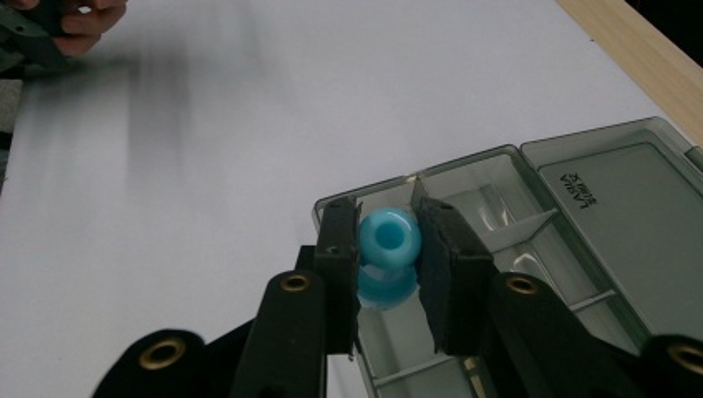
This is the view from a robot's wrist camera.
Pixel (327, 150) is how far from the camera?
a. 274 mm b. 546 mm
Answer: a.
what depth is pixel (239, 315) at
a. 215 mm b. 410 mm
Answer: a.
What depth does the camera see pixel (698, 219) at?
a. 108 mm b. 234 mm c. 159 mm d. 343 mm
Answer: b.
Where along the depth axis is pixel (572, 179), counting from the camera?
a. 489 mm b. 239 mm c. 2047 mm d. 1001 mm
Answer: b.
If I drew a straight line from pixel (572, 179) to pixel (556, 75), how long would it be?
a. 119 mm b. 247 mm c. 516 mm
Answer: a.
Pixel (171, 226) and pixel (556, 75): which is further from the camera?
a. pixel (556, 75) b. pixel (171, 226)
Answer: a.
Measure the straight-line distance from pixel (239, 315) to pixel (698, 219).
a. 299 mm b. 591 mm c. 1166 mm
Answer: a.
